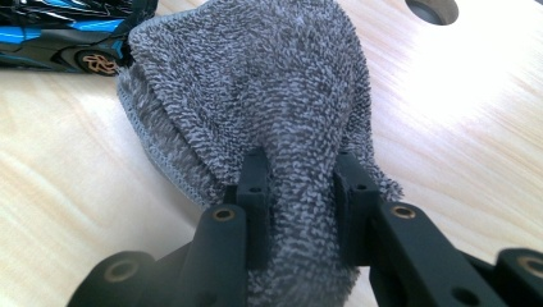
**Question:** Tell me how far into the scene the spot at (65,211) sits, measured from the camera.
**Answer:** 13.4cm.

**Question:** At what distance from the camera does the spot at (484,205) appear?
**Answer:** 17.0cm.

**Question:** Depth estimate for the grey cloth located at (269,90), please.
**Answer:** 9.8cm.

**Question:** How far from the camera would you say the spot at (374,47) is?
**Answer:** 20.5cm.

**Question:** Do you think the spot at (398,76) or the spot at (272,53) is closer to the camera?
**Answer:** The spot at (272,53).

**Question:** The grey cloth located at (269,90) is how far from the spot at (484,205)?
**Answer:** 15.9cm.

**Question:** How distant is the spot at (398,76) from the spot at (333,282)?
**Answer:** 17.0cm.

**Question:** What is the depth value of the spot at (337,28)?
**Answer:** 11.5cm.

